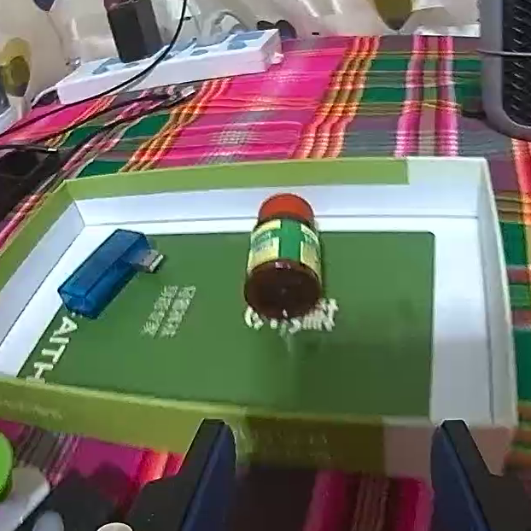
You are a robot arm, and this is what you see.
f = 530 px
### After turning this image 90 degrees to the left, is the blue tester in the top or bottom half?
bottom

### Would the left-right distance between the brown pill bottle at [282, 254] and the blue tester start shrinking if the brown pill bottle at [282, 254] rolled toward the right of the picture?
no

